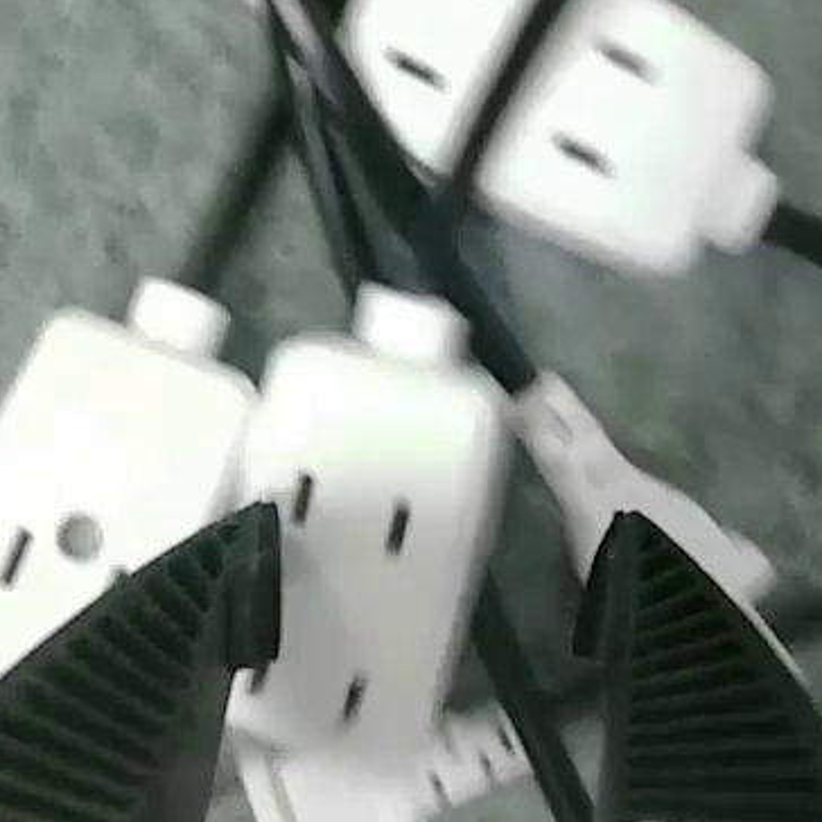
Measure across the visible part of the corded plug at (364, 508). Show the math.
Real span ≈ 5.6 cm
Opposite edges: (313, 743), (412, 295)
Span in pixels = √((412 - 313)² + (743 - 295)²) = 459 px
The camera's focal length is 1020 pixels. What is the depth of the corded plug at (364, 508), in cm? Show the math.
Depth = focal length × real span / span in pixels = 1020 × 5.6 / 459 = 12.4 cm
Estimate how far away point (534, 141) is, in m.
0.121
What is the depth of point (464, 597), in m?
0.124
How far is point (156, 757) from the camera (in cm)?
8.8
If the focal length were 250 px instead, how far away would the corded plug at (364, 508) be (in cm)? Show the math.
Depth = focal length × real span / span in pixels = 250 × 5.6 / 459 = 3.1 cm
